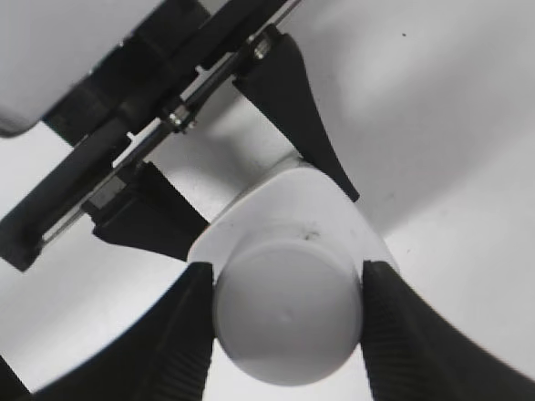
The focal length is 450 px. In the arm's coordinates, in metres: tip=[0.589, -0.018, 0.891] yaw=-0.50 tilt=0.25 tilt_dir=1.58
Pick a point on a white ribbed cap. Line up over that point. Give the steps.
White ribbed cap: at (285, 313)
Where the gripper would land: (289, 296)
Error right in the image ≈ 0.000 m
Error up in the image ≈ 0.001 m
Image right, in the arm's axes = (cos(yaw), sin(yaw)) = (cos(-0.50), sin(-0.50)) = (0.878, -0.479)
Image up, in the arm's axes = (-sin(yaw), cos(yaw)) = (0.479, 0.878)
Move = error right · image right + error up · image up = 0.000 · (0.878, -0.479) + 0.001 · (0.479, 0.878) = (0.000, 0.001) m
Target = tip + move = (0.589, -0.018) + (0.000, 0.001) = (0.589, -0.017) m
Length of the move = √(0.000² + 0.001²) = 0.001 m
Lined up before moving (within 0.02 m)? 0.001 < 0.02, so yes
